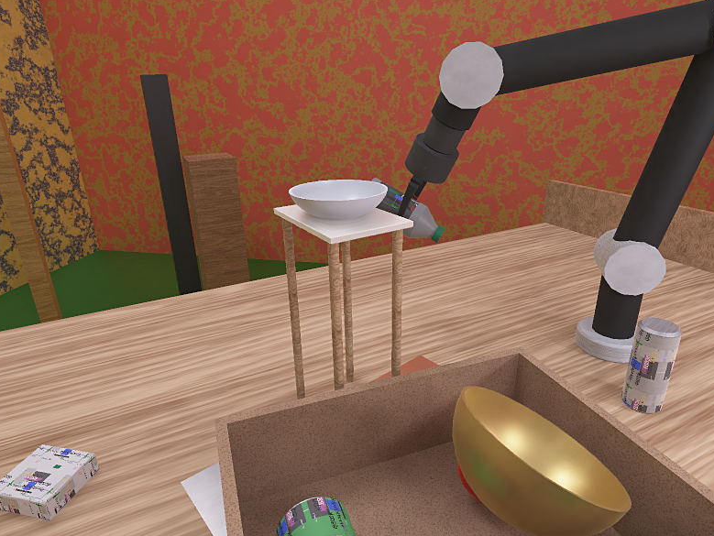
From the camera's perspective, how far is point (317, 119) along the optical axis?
111.28 inches

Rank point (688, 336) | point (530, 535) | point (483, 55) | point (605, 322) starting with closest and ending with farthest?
point (530, 535) < point (483, 55) < point (605, 322) < point (688, 336)

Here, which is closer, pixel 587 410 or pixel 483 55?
pixel 587 410

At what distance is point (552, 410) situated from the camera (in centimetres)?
56.6

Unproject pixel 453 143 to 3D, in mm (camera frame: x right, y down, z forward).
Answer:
(152, -197, 734)

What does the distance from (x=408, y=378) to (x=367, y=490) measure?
0.140 meters

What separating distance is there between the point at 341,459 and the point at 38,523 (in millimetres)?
349

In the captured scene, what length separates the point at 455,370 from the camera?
584 mm

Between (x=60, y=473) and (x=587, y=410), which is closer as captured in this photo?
(x=587, y=410)

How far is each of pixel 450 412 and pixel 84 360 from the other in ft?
2.164

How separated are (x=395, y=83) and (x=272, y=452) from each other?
249.5 centimetres

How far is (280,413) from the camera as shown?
51.5 centimetres

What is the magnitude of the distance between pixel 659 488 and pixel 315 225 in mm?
433

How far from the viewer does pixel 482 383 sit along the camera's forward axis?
0.608 m

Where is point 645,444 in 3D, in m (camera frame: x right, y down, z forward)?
(0.283, 0.173, 0.453)

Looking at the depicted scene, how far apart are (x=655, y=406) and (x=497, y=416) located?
1.051 feet

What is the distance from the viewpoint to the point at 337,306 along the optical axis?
538 millimetres

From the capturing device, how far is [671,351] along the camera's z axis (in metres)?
0.630

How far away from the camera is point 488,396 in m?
0.499

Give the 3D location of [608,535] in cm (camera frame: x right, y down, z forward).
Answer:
(26.7, 28.4, 49.1)

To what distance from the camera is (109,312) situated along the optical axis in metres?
1.019

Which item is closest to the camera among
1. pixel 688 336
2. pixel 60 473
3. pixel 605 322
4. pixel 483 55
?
pixel 60 473
